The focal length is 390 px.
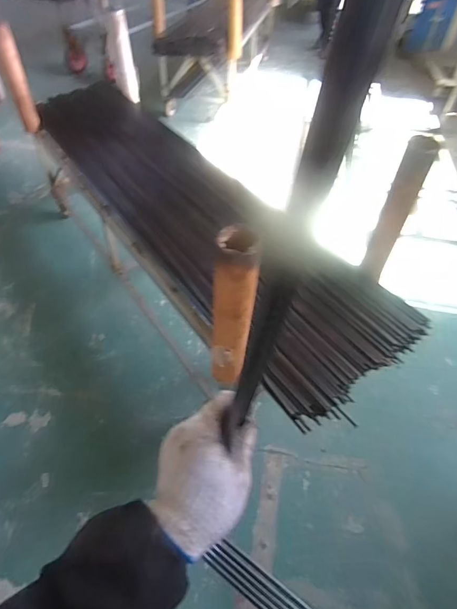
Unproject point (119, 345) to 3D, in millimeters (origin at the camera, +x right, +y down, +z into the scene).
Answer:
(-500, 178, 1777)

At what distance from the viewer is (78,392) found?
153.1 centimetres

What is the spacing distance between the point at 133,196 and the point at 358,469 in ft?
4.487

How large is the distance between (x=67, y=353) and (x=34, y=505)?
574mm

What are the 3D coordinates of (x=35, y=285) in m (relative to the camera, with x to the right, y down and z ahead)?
(-1.023, -0.107, 2.015)

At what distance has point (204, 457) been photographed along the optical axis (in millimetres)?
384

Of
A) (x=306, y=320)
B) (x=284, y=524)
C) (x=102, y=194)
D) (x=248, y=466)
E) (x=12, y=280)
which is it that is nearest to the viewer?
(x=248, y=466)

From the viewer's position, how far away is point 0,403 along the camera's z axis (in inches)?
63.09

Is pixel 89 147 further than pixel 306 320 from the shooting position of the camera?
Yes

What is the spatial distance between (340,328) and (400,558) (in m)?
0.773

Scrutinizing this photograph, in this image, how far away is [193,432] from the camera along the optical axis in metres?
0.400

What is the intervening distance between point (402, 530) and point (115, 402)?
1055 mm

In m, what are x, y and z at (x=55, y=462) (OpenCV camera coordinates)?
(-0.628, 0.560, 1.453)

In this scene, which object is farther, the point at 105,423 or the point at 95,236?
the point at 95,236

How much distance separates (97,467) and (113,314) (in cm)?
67.8

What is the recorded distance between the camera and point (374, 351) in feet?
3.564

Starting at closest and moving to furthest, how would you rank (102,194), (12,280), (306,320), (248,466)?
1. (248,466)
2. (306,320)
3. (102,194)
4. (12,280)

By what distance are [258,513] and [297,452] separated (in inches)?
9.55

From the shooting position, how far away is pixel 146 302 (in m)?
1.816

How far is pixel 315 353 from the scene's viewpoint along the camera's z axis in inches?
41.61

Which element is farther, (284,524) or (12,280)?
(12,280)

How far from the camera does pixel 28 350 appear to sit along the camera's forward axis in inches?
68.42

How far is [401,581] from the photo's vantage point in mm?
1307
